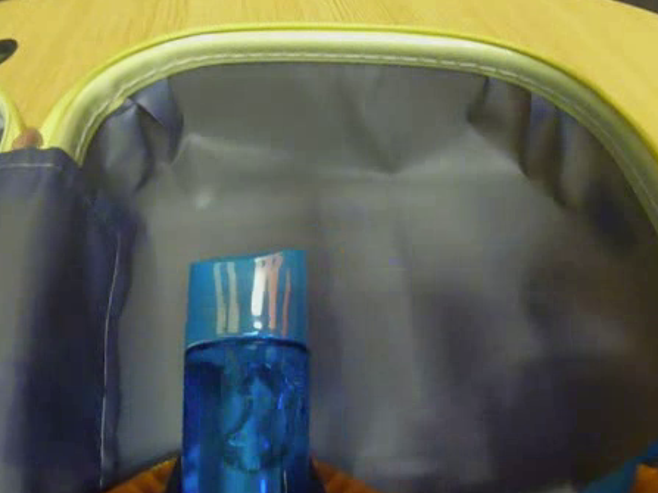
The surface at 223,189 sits 0.210 m from the camera.
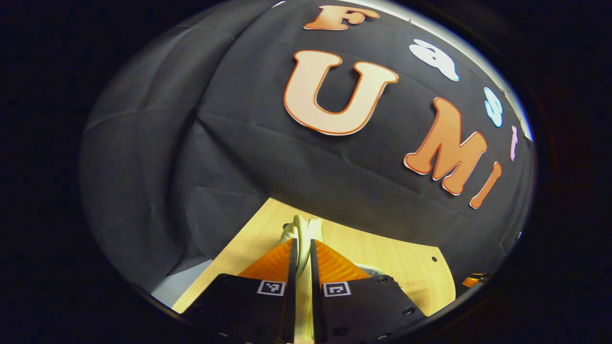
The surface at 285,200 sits 0.674 m from the camera.
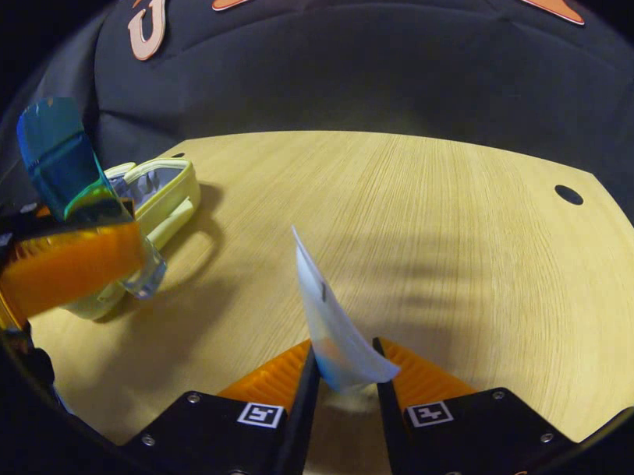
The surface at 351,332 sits 0.102 m from the camera.
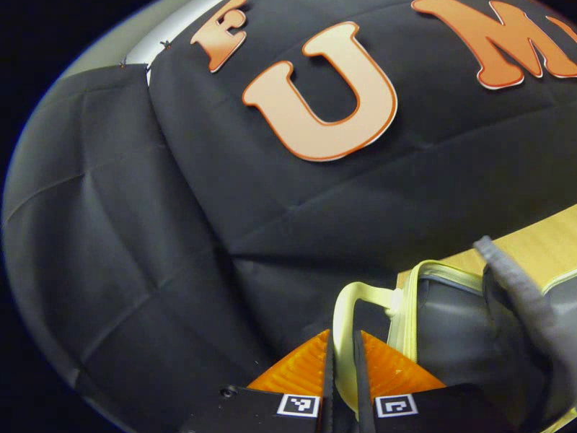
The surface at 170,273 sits 0.576 m from the camera.
